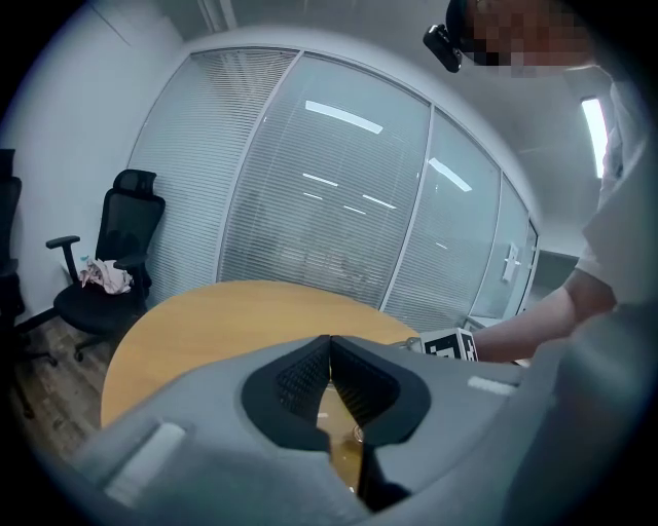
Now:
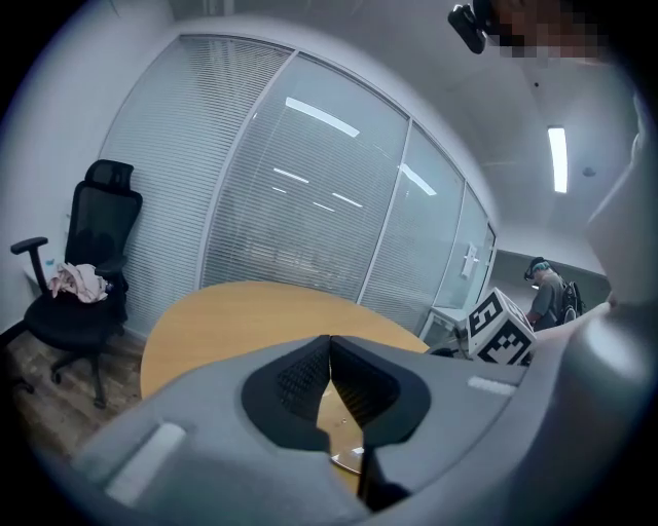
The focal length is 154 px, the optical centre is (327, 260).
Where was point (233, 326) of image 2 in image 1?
[221, 324]
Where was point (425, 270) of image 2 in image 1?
[460, 276]
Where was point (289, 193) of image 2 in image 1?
[303, 192]
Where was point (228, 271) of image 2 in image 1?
[244, 272]
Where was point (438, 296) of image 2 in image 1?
[476, 304]
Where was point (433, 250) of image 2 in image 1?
[470, 252]
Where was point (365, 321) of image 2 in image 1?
[382, 332]
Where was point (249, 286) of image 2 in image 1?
[258, 286]
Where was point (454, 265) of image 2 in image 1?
[494, 269]
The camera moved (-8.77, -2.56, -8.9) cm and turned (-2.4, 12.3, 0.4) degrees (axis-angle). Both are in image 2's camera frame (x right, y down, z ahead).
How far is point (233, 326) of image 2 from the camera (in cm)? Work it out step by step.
Match in image 1: (221, 324)
Lens distortion: too large to triangulate
Depth by eye ≈ 37.9 cm
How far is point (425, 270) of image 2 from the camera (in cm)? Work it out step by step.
Match in image 1: (460, 276)
Lens distortion: too large to triangulate
Depth by eye ≈ 140.7 cm
